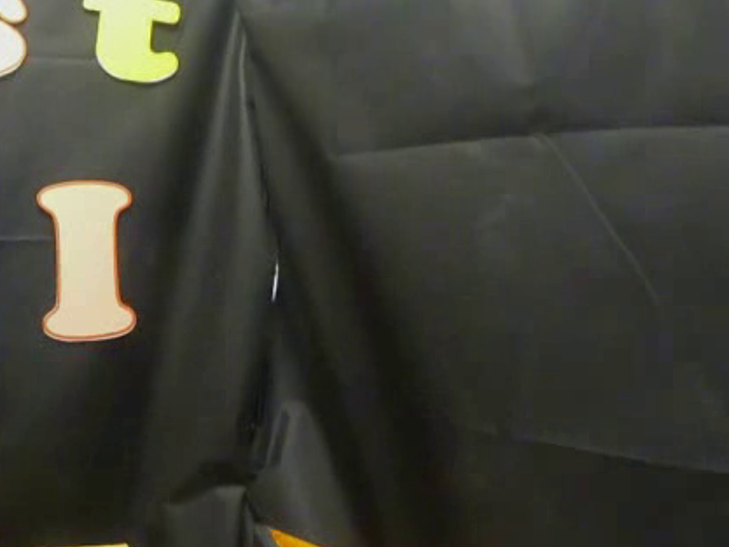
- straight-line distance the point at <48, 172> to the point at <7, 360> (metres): 0.354
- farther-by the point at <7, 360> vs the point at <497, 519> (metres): 0.108
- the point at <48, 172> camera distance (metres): 0.769
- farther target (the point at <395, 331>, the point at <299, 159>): point at <299, 159>
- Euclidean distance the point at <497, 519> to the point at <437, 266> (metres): 0.342
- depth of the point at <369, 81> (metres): 0.766
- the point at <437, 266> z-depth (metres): 0.678
